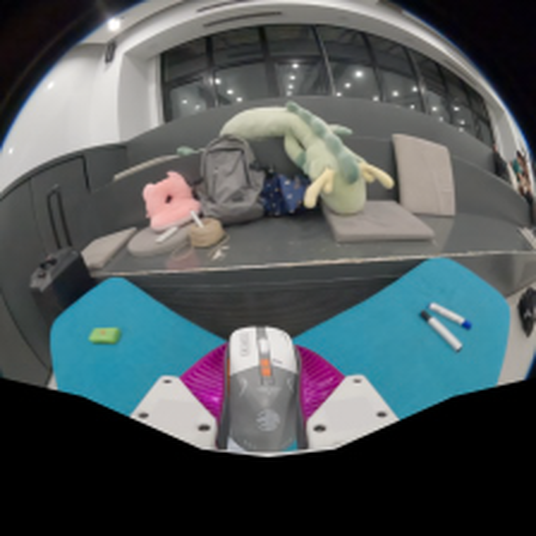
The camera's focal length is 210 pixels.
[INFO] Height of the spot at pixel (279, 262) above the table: 0.0 centimeters.
